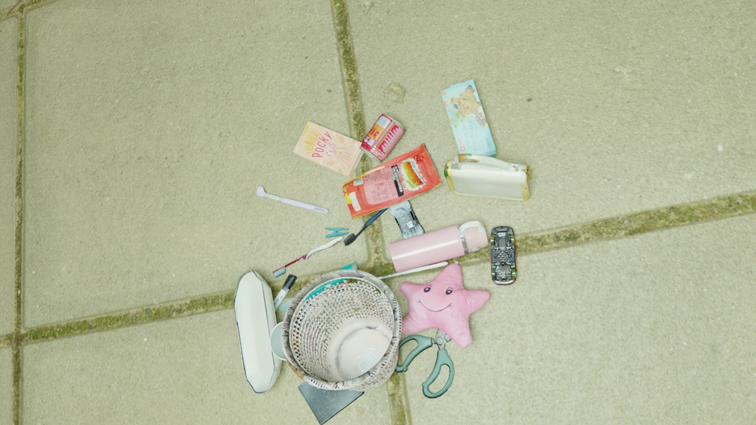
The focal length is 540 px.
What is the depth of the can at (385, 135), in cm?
120.6
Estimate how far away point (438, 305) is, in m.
1.06
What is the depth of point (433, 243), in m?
1.08
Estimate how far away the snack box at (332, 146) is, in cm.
126.1
